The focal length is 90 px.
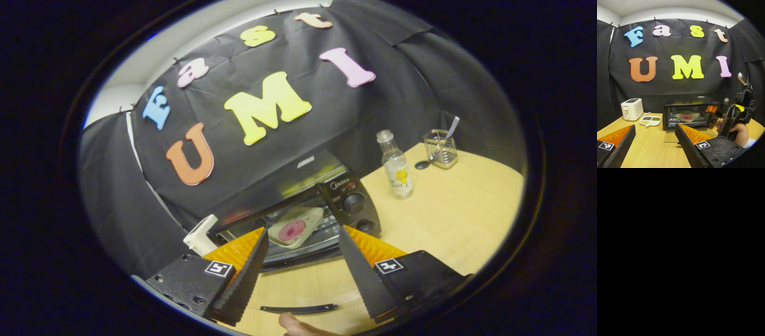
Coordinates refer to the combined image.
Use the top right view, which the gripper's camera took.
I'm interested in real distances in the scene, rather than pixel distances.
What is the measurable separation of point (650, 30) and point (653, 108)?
1034 mm

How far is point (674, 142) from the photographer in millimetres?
332

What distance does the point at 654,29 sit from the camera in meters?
0.802

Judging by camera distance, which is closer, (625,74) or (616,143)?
(616,143)

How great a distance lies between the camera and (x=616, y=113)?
0.701 meters

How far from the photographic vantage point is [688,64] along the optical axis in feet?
2.838

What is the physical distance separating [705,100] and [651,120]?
407 millimetres

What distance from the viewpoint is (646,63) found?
78.7 cm

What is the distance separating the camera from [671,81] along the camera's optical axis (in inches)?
32.64

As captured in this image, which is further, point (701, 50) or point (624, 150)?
point (701, 50)

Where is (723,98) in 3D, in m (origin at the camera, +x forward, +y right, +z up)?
(0.871, 0.502, -0.166)

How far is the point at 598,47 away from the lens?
471mm

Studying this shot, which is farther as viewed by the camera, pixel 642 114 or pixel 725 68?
pixel 725 68

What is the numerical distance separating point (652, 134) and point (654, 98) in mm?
455

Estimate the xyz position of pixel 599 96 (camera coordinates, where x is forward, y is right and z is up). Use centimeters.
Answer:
(50.9, -74.8, -13.1)

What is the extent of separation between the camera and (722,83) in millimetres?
873

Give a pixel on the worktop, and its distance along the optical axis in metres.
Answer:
(651,148), 0.260 metres

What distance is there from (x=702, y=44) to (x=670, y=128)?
3.336 ft
